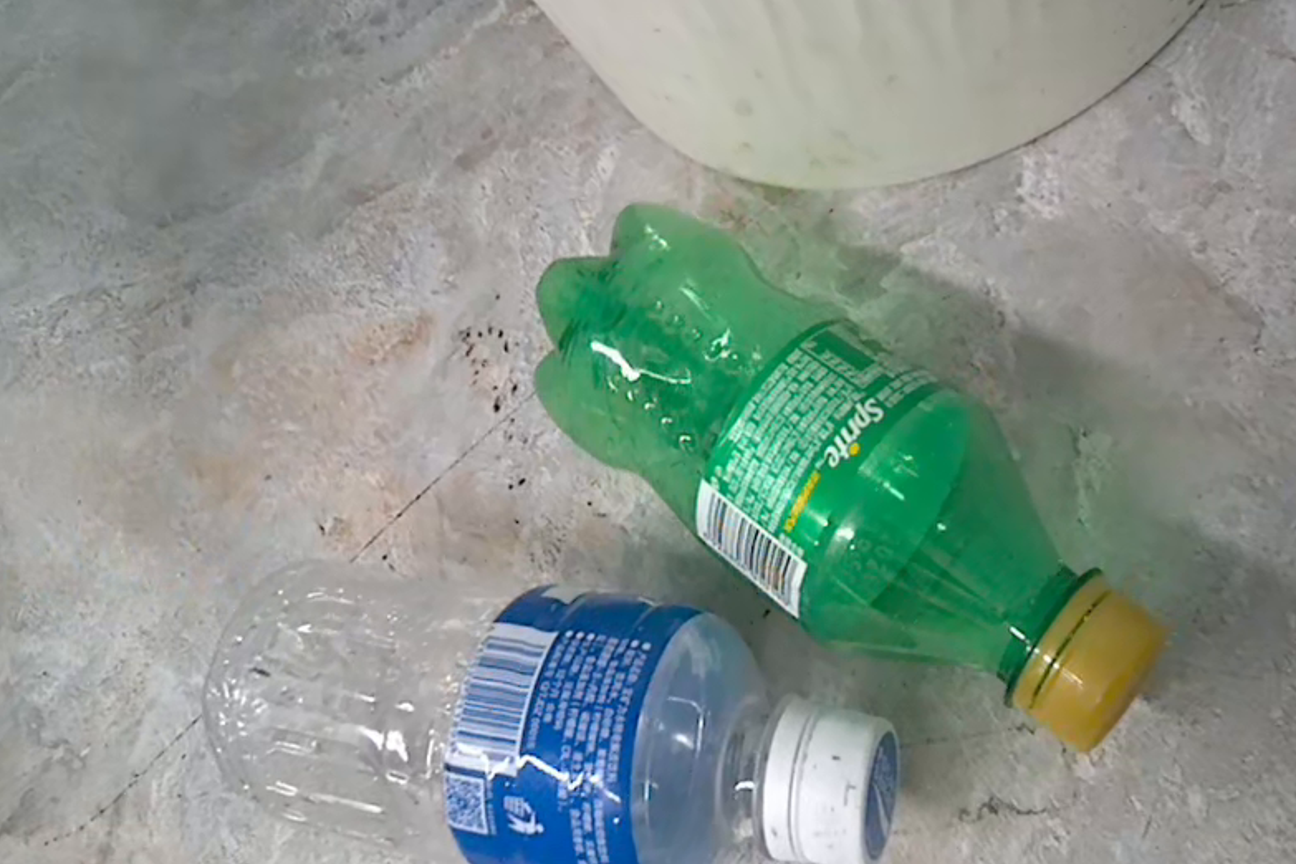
1. A vertical partition drawn in the image halfway between the yellow cap at pixel (1086, 669) and the green bottle at pixel (843, 477) splits the picture in two. Which part holds the yellow cap at pixel (1086, 669): right or left?
Right.
2. Would it be wrong to say the yellow cap at pixel (1086, 669) is in the left half of the picture?
Yes.
3. If each object's y is its pixel distance from the top edge of the image, which is nearer zero, the yellow cap at pixel (1086, 669) or the green bottle at pixel (843, 477)?
The green bottle.
4. If you ran np.fliplr on the photo, which side would the green bottle at pixel (843, 477) appear on, right or left?
Left.
